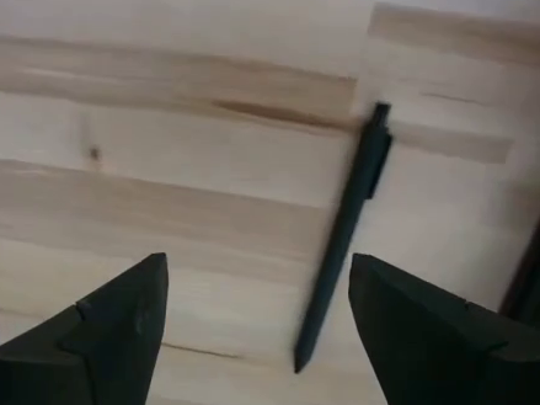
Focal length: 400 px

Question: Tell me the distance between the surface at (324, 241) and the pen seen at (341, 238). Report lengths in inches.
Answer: 0.3 inches

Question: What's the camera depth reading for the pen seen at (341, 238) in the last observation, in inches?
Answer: 7.6 inches

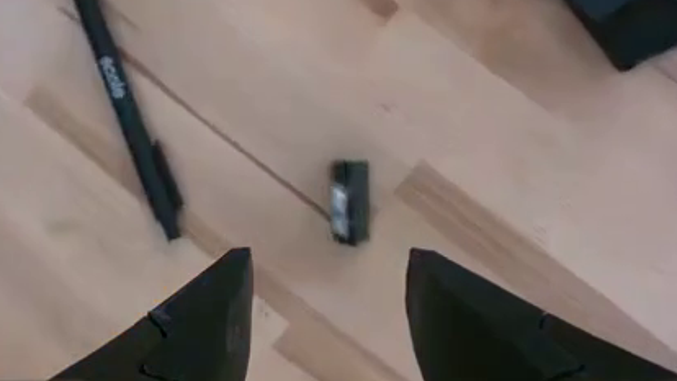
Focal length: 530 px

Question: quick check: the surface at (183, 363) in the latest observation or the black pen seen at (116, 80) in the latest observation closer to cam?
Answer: the surface at (183, 363) in the latest observation

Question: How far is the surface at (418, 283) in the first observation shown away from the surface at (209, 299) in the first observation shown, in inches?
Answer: 5.4 inches

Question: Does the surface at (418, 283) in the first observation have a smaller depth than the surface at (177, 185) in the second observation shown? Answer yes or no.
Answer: yes

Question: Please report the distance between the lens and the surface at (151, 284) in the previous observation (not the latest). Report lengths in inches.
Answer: 3.3 inches

